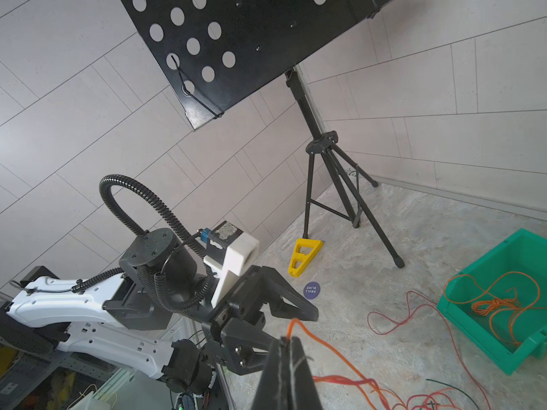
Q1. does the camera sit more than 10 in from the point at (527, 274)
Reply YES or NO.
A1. YES

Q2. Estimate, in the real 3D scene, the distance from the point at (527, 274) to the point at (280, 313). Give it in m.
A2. 0.446 m

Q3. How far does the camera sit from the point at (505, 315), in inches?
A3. 14.2 in

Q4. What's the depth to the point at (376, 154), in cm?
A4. 77.0 cm

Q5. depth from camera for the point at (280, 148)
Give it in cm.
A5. 88.8 cm

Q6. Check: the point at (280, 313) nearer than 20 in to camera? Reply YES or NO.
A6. YES

